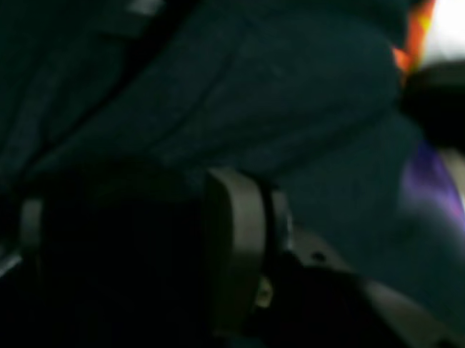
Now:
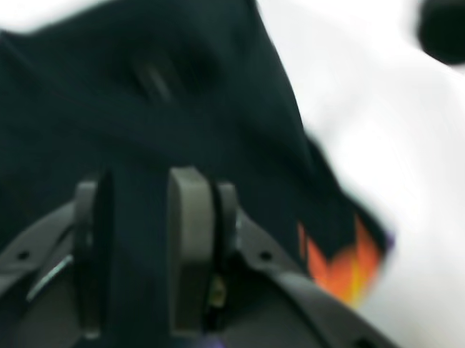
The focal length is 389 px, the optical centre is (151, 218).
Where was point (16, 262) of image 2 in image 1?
on the gripper
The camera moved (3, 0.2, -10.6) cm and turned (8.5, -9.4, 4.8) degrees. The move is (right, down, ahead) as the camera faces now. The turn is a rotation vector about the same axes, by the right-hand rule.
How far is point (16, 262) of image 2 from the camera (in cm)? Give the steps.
Match in image 1: it moves with the camera, so can't triangulate
Depth by eye ≈ 8.4 cm
